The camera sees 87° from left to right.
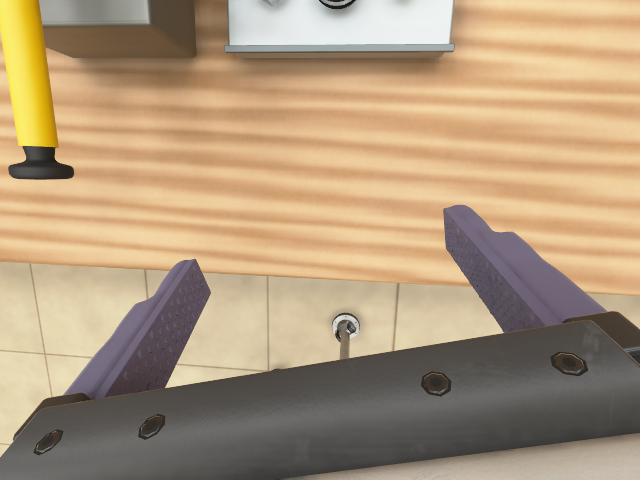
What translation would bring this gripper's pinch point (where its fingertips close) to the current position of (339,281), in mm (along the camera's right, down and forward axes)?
(67, 136, 1007)

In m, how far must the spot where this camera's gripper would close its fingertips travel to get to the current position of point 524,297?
0.085

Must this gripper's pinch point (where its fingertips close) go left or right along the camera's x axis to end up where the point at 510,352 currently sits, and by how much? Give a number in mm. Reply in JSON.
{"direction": "right", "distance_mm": 33}

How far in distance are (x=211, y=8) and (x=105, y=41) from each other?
0.099 metres

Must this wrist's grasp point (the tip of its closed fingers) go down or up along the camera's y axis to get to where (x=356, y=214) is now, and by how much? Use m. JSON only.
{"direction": "up", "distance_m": 0.032}

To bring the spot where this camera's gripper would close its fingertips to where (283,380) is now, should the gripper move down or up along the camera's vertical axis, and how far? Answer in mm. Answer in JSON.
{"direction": "down", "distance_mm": 20}

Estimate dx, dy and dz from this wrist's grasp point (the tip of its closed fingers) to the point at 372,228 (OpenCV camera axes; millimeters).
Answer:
(54, -18, 194)

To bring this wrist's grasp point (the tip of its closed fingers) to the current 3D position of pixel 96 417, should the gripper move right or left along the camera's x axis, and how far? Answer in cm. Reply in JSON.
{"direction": "left", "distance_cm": 4.3}

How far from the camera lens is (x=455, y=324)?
1.153 meters

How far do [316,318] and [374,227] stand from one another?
90.1 centimetres

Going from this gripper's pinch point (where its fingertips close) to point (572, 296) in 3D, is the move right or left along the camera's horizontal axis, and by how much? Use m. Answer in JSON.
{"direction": "right", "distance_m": 0.061}

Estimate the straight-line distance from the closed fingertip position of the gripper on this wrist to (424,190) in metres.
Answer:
0.216

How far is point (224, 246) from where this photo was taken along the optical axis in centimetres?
36.6

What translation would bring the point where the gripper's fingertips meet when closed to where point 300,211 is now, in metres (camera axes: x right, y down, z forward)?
(-0.020, -0.035, 0.198)

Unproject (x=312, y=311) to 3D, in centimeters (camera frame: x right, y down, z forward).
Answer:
(-2.6, 25.2, 119.3)

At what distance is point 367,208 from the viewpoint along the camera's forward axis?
0.343 m

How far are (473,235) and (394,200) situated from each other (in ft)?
0.740

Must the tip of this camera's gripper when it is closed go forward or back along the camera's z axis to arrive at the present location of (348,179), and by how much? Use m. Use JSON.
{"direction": "forward", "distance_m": 0.186}

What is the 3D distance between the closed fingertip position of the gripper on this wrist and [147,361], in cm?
7.8

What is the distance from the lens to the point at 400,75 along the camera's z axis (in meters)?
0.315
